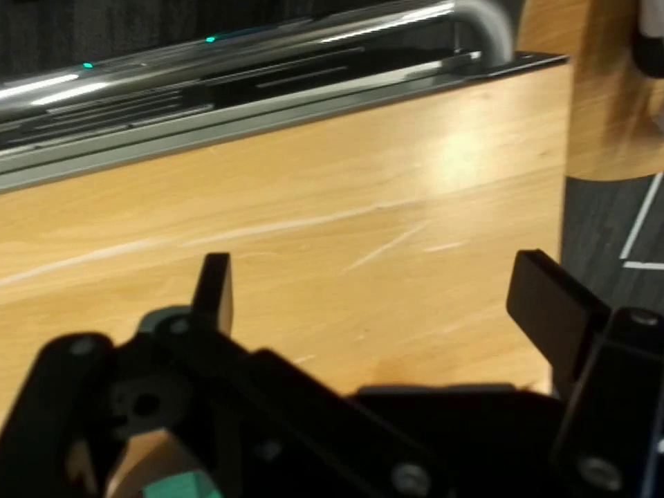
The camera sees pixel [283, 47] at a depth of 353 millimetres.
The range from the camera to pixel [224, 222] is 356 millimetres.
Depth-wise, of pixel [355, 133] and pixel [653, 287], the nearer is pixel [355, 133].
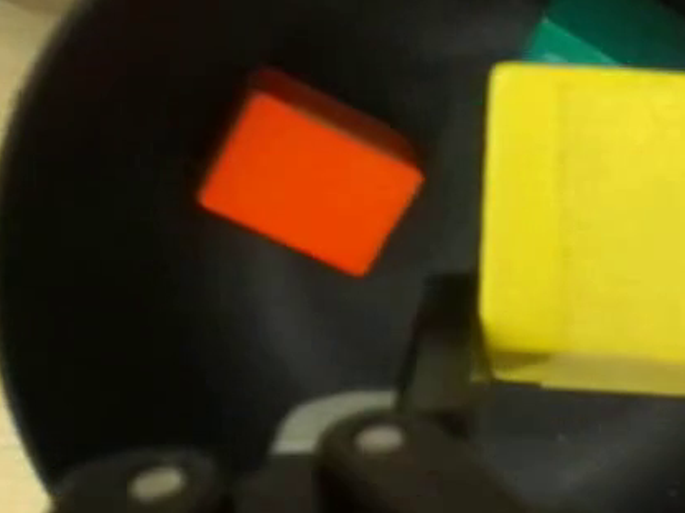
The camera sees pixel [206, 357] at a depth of 281 millimetres.
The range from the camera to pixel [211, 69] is 258 millimetres.
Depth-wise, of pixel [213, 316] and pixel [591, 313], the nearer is pixel [591, 313].
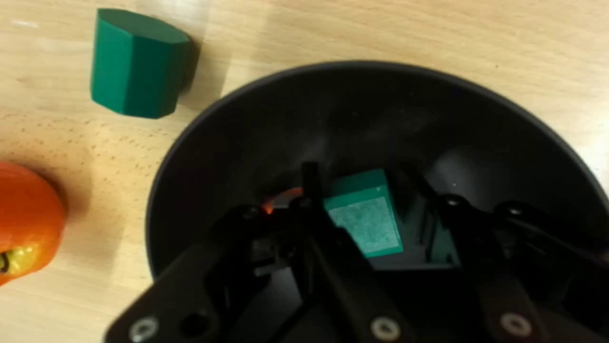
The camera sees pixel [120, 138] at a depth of 215 millimetres.
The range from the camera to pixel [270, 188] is 186 millimetres.
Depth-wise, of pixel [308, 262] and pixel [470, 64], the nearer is pixel [308, 262].
